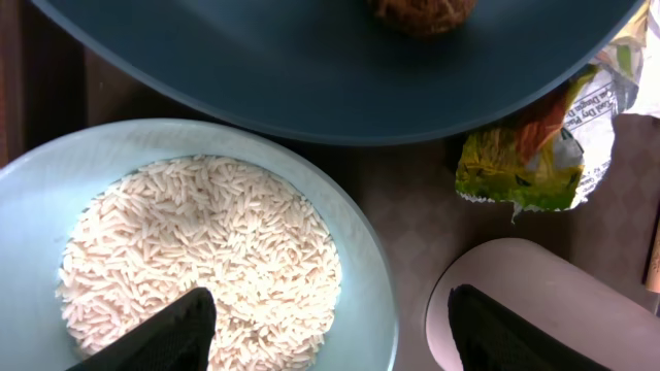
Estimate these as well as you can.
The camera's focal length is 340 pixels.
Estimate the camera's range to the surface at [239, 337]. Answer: The camera is separated from the surface at [239, 337] by 0.121 m.
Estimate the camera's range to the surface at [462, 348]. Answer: The camera is separated from the surface at [462, 348] by 0.089 m.
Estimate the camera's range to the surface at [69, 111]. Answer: The camera is separated from the surface at [69, 111] by 0.112 m.
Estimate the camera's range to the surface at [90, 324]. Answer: The camera is separated from the surface at [90, 324] by 0.109 m.
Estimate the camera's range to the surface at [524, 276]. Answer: The camera is separated from the surface at [524, 276] by 0.136 m.
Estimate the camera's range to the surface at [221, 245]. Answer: The camera is separated from the surface at [221, 245] by 0.119 m.
